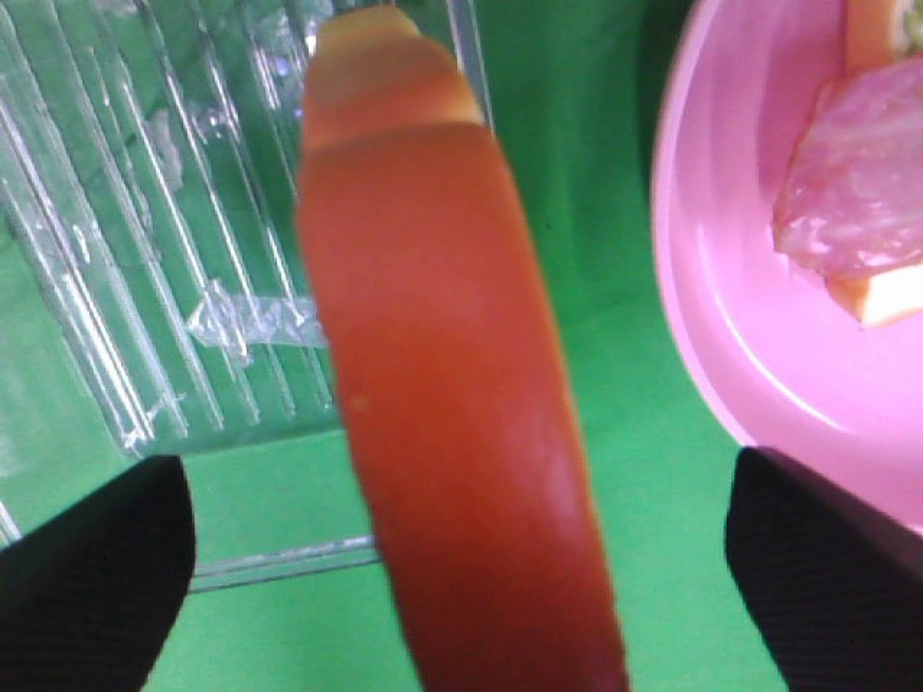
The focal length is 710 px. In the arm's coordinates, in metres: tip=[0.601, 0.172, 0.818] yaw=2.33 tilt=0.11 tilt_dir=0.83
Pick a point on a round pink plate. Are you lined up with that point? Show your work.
Round pink plate: at (805, 385)
Where the gripper would land: (452, 288)
Offset right in the picture ≈ 0.097 m
Offset up in the picture ≈ -0.022 m
Picture right, in the arm's axes = (cos(yaw), sin(yaw)) = (cos(2.33), sin(2.33)) = (-0.688, 0.725)
Picture up, in the arm's axes = (-sin(yaw), cos(yaw)) = (-0.725, -0.688)
Move = offset right × picture right + offset up × picture up = 0.097 × (-0.688, 0.725) + (-0.022) × (-0.725, -0.688) = (-0.051, 0.085) m
Goal = tip + move = (0.601, 0.172) + (-0.051, 0.085) = (0.550, 0.257) m
Length of the move = √((-0.051)² + 0.085²) = 0.099 m
Lined up (within 0.02 m)? 0.099 ≥ 0.02, so no
